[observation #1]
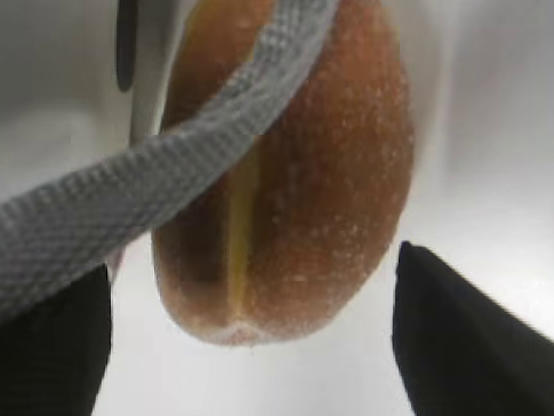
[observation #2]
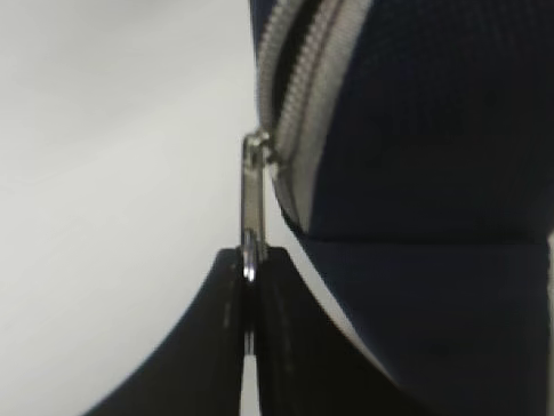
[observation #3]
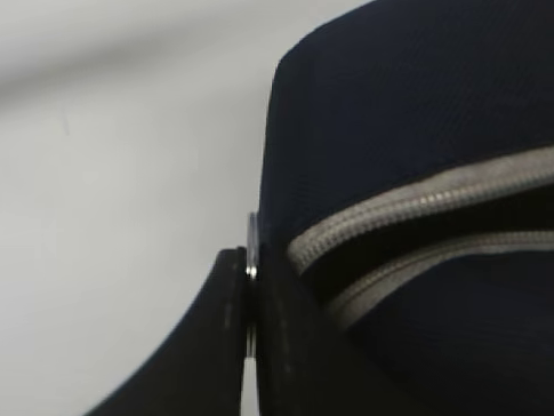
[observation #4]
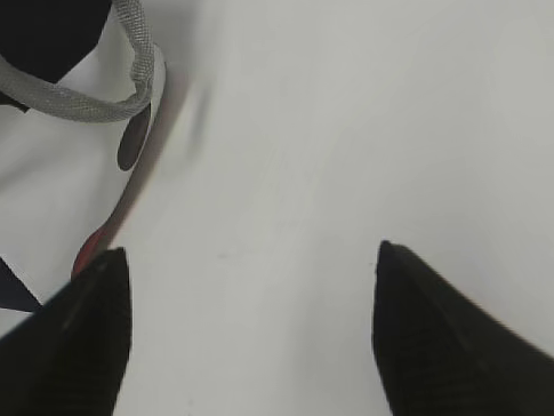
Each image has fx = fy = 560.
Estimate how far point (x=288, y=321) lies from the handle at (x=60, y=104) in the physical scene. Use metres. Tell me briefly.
roughly 0.184 metres

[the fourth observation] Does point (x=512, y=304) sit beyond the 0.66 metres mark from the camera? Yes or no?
no

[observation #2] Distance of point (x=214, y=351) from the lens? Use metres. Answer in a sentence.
That's 0.080 metres.

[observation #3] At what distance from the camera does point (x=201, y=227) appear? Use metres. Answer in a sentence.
The depth is 0.379 metres.

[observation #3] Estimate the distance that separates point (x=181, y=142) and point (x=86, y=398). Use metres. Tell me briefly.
Around 0.194 metres.

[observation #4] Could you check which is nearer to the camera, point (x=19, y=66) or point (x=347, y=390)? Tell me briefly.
Looks like point (x=19, y=66).

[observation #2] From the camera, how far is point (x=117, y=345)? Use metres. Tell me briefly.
Close to 0.231 metres.

